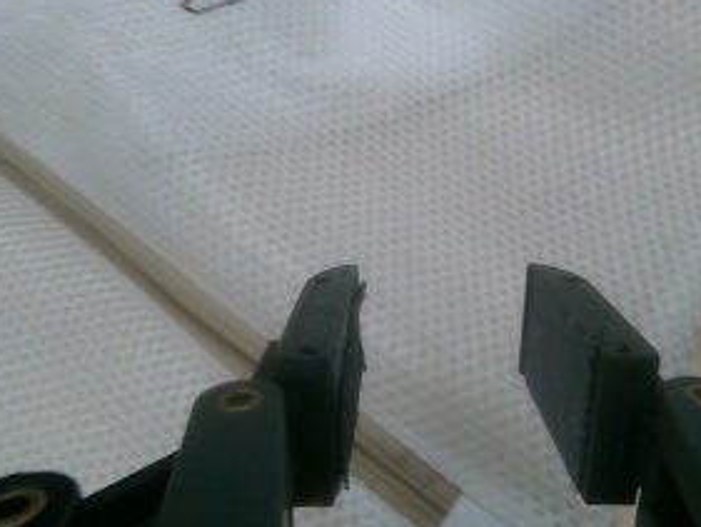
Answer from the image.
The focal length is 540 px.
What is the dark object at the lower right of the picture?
It is one of the gripper's fingers.
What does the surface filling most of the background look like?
White, dotted, textured material
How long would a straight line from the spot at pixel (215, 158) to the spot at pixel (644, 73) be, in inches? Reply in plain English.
Straight-line distance, the spot at pixel (215, 158) to the spot at pixel (644, 73): 6.3 in.
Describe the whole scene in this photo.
Two dark gripper fingers reach in from the bottom of the picture, held apart with nothing between them. Behind them is a whitish material with a dotted texture, crossed by a tan strip running diagonally on the left. A small piece of a thin dark line shows at the top edge.
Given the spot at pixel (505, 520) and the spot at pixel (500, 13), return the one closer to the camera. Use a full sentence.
Measured from the camera, the closer of the spot at pixel (505, 520) and the spot at pixel (500, 13) is the spot at pixel (505, 520).
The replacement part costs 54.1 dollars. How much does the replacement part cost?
54.1 dollars
